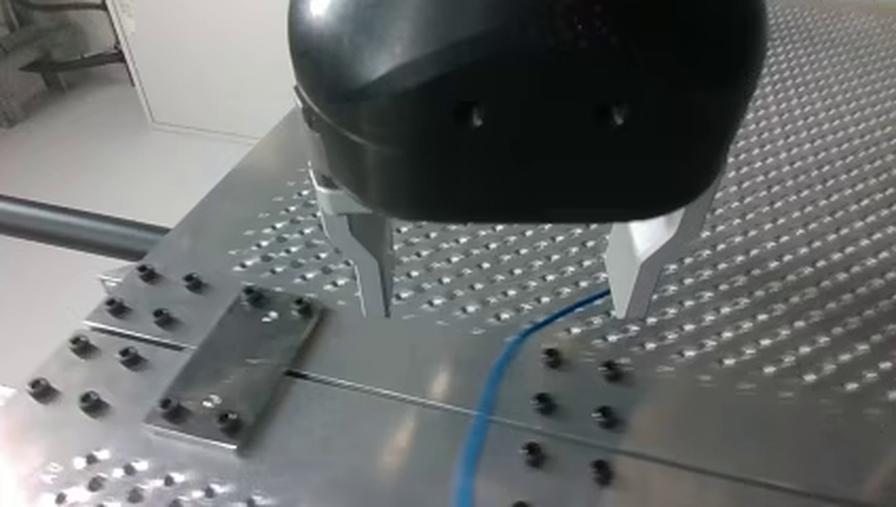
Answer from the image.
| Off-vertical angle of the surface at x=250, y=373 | 89° |
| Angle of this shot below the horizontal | 40° |
